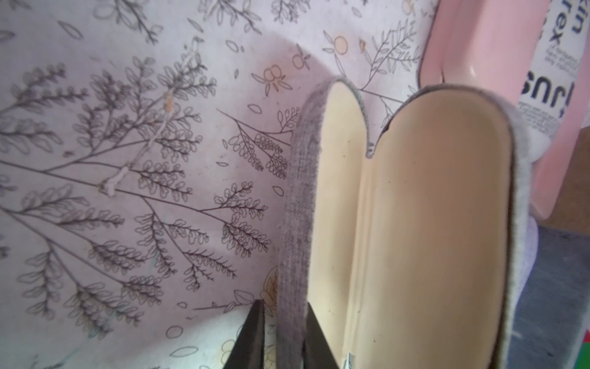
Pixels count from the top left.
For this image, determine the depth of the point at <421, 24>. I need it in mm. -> 129
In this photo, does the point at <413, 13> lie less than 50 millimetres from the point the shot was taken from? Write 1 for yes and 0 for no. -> 0
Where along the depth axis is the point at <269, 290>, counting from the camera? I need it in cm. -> 10.8
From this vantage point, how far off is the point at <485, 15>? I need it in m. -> 0.106
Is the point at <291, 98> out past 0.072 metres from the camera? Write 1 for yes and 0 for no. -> 1
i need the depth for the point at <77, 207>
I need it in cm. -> 7.1
